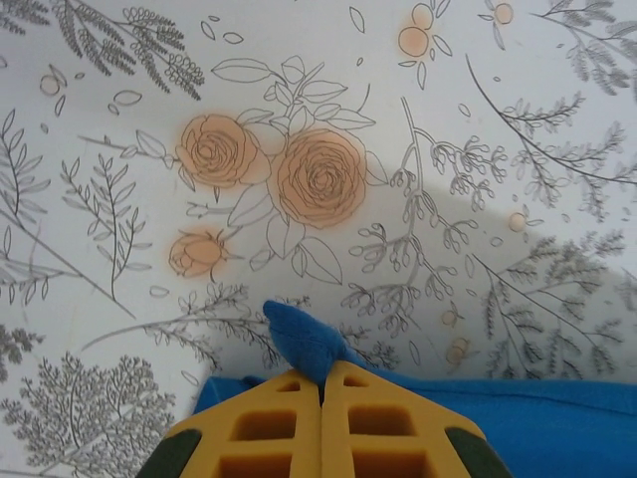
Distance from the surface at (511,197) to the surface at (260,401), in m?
0.154
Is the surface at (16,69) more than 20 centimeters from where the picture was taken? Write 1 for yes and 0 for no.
0
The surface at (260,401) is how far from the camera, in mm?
73
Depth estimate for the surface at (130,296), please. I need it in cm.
14.8
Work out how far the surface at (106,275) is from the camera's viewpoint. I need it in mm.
144
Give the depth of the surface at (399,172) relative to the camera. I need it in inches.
6.4
